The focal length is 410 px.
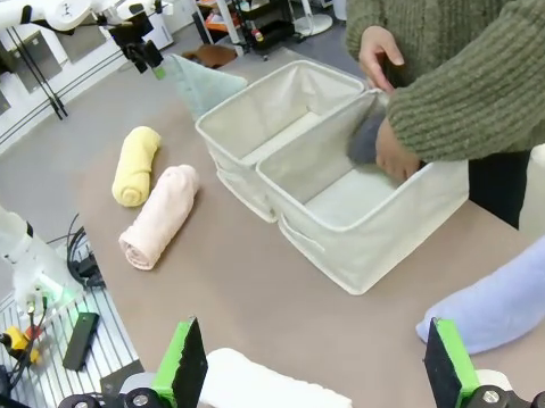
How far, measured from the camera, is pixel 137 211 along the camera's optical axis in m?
0.897

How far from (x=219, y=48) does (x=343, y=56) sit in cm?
122.9

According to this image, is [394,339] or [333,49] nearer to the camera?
[394,339]

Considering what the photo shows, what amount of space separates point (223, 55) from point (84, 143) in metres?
1.404

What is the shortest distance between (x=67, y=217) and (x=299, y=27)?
7.701ft

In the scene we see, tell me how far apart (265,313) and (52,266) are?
66.1 cm

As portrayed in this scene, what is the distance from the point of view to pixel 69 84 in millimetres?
3997

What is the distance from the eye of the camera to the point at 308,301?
62.1 cm

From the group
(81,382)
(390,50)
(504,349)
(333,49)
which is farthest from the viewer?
(333,49)

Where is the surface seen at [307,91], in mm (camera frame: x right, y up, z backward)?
(76, 252, -898)

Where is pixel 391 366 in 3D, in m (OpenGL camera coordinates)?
(0.159, -0.220, -0.511)

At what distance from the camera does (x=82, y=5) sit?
2.298 ft

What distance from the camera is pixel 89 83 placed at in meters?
4.102

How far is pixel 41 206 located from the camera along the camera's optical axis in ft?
9.239

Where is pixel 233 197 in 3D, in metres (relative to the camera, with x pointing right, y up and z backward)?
(-0.078, 0.014, -0.830)

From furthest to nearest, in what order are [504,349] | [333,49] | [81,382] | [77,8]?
[333,49], [81,382], [77,8], [504,349]

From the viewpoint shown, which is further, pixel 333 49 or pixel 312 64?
pixel 333 49

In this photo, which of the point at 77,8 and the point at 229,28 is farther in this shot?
the point at 229,28

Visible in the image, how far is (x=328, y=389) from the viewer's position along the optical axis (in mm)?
518

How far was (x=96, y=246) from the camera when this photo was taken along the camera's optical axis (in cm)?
86.8

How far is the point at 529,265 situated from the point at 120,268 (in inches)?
28.38

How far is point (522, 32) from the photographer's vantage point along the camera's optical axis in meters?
0.366

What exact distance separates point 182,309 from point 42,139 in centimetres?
376.0
